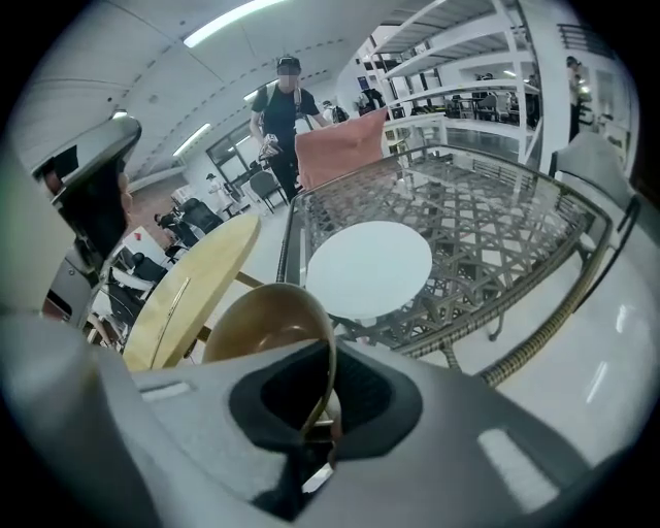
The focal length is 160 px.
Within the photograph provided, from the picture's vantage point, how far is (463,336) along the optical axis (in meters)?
0.109

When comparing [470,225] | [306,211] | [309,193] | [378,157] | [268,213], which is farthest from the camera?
[268,213]

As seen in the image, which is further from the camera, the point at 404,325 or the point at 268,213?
the point at 268,213

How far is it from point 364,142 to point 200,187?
5.601 meters

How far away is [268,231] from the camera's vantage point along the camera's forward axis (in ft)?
7.874

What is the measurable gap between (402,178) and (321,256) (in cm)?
32.9

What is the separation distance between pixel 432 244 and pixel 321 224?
0.238 meters

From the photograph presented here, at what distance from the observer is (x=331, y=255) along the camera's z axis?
0.231 metres

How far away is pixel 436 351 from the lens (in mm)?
116

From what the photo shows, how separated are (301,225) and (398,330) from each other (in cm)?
32.3

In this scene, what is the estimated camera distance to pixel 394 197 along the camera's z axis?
316mm

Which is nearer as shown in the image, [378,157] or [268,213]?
[378,157]

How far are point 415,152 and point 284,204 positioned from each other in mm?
3045

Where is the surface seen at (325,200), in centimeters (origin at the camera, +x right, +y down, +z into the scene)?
(-2.2, -18.9, 44.3)

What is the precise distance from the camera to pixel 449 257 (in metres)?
0.169

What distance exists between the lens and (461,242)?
6.86 inches

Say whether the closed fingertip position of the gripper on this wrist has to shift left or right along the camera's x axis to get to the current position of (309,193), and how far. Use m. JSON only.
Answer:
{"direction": "left", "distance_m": 0.077}

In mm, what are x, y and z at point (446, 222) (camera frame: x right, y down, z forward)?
(181, -66, 210)

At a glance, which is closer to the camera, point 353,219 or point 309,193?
point 353,219

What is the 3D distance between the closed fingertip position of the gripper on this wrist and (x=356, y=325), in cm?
7.1

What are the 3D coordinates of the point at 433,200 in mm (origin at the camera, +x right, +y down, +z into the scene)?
(198, -123, 258)

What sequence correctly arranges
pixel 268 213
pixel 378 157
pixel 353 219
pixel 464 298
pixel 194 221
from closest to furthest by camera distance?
pixel 464 298 → pixel 353 219 → pixel 378 157 → pixel 194 221 → pixel 268 213

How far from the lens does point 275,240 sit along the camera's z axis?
2.070 m

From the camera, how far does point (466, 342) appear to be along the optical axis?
107mm

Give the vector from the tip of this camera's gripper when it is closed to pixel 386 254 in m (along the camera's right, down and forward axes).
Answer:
(0.077, -0.065, 0.088)

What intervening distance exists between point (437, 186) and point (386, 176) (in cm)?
16.9
